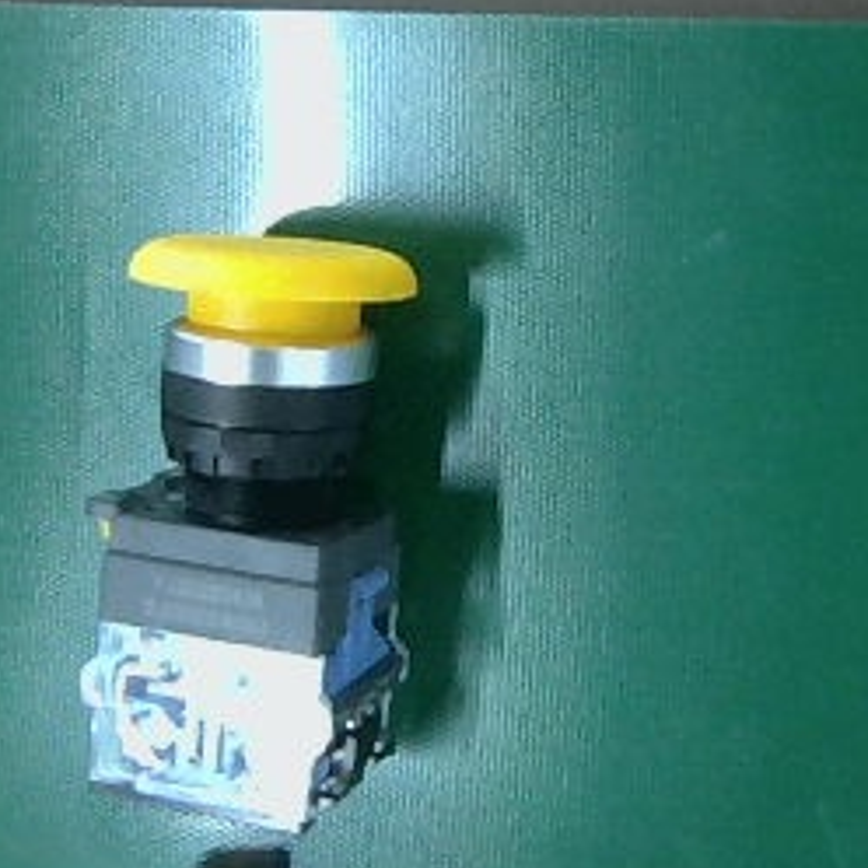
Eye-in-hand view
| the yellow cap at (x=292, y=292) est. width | 1.6 centimeters |
